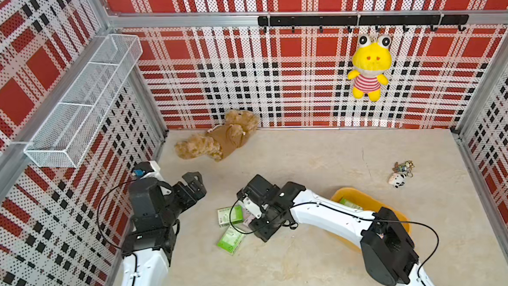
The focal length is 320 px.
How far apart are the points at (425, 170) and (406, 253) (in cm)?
56.8
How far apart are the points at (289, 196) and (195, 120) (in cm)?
73.0
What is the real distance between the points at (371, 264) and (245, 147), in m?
0.718
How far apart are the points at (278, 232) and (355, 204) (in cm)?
25.3
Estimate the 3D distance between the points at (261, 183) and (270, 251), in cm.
27.2
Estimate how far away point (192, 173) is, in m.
0.771
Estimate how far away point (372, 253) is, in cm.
55.9
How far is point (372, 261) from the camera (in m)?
0.580
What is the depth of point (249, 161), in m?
1.144
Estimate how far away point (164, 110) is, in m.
1.211
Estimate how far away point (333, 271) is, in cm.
89.2
